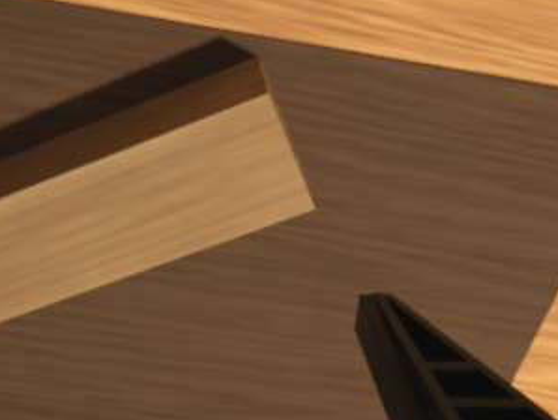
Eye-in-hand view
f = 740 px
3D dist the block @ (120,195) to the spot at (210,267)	2.2 inches
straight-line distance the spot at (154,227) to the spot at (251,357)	3.3 inches
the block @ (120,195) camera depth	7.6 inches
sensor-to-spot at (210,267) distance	9.5 inches
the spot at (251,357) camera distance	10.4 inches
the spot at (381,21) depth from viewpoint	8.2 inches
